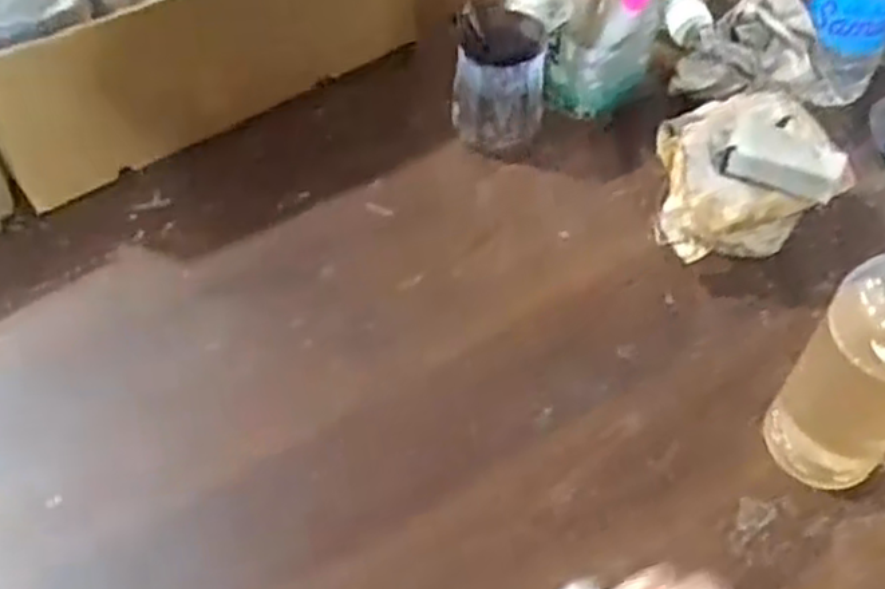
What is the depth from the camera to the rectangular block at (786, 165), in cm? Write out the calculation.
Edges: (719, 149), (840, 186)
Physical size parallel to the image plane ≈ 7.6 cm
Apparent size = √((840 − 719)² + (186 − 149)²) = 127 px
Focal length ≈ 950 px
Distance = focal length × physical size ÷ apparent size = 950 × 7.6 ÷ 127 = 56.9 cm
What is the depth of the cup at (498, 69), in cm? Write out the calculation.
Edges: (501, 5), (495, 156)
Physical size parallel to the image plane ≈ 10.7 cm
Apparent size = √((501 − 495)² + (156 − 5)²) = 151 px
Distance = focal length × physical size ÷ apparent size = 950 × 10.7 ÷ 151 = 67.3 cm
